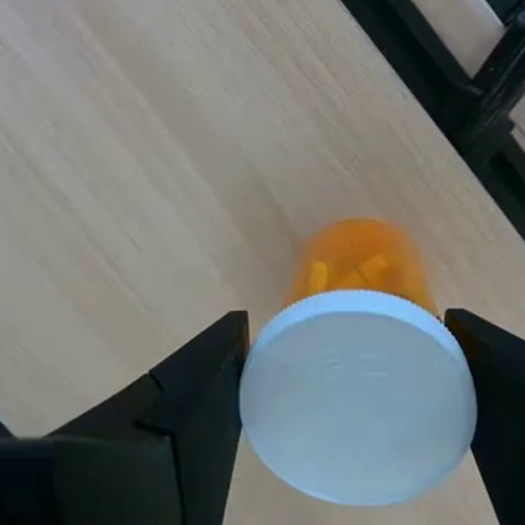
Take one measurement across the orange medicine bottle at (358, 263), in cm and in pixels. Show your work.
Real span ~ 3.9 cm
Edge pixels: (301, 259), (422, 268)
Span in the image = sqrt((422 - 301)**2 + (268 - 259)**2) = 121 px
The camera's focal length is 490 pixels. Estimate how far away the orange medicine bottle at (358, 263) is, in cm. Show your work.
Distance = focal length * real span / span in the image = 490 * 3.9 / 121 = 15.8 cm
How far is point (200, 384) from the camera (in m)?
0.073
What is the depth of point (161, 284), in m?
0.170
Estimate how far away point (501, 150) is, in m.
0.173
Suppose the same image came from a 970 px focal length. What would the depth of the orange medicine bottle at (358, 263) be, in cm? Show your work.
Distance = focal length * real span / span in the image = 970 * 3.9 / 121 = 31.3 cm
